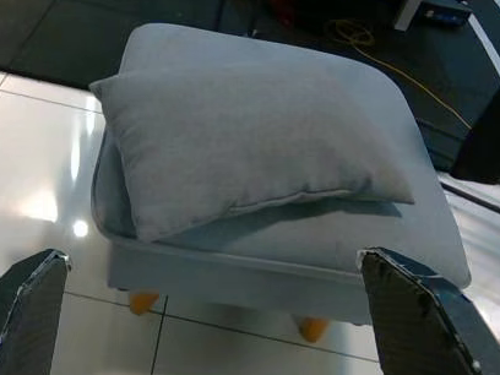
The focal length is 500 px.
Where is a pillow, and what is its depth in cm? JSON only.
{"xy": [223, 141], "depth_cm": 60.1}
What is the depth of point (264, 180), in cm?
58.5
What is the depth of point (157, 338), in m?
0.913
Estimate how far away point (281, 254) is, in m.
0.607
